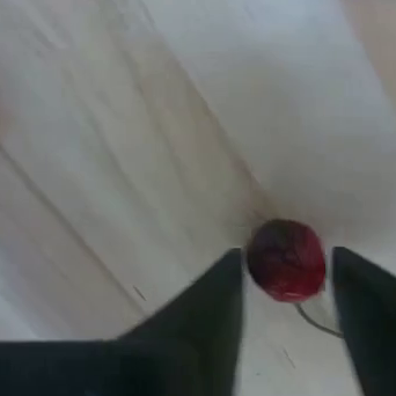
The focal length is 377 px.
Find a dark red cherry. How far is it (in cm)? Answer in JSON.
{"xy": [285, 260], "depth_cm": 9.9}
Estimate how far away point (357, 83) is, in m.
0.103
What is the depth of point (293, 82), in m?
0.102
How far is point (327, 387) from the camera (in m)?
0.131
